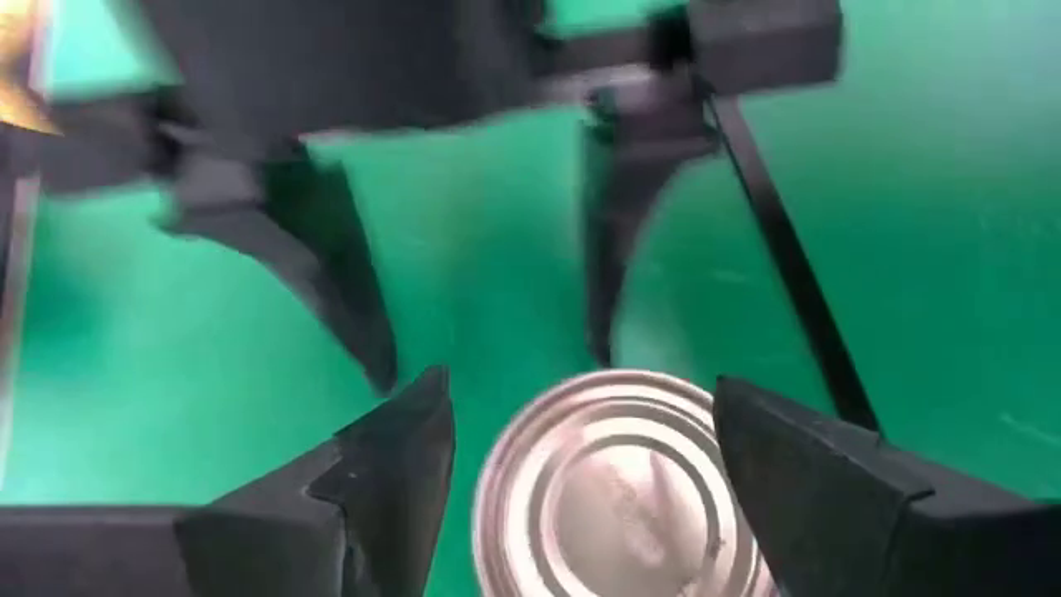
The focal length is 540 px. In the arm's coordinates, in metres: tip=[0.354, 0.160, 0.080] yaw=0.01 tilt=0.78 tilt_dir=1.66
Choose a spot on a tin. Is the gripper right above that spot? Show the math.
Tin: pixel (614, 496)
Going straight down, the gripper lands at: (588, 443)
Gap right in the image: about 0.008 m
Gap up in the image: about -0.015 m
Image right, in the arm's axes = (cos(yaw), sin(yaw)) = (cos(0.01), sin(0.01)) = (1.000, 0.010)
Image up, in the arm's axes = (-sin(yaw), cos(yaw)) = (-0.010, 1.000)
Move = gap right * image right + gap up * image up = 0.008 * (1.000, 0.010) + (-0.015) * (-0.010, 1.000) = (0.008, -0.015) m
Goal = tip + move = (0.354, 0.160) + (0.008, -0.015) = (0.362, 0.145) m
Distance to move = sqrt(0.008^2 + (-0.015)^2) = 0.017 m
Lined up (within 0.02 m)? 0.017 < 0.02, so yes
